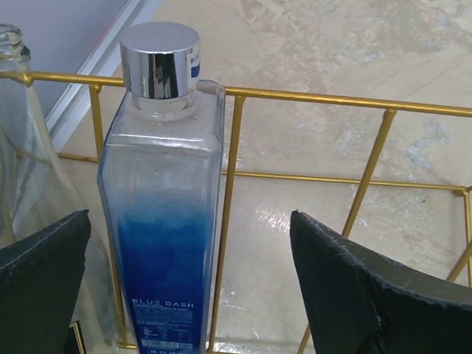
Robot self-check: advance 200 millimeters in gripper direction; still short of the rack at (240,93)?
no
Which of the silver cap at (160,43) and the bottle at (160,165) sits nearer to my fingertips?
bottle
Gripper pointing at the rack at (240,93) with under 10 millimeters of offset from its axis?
no
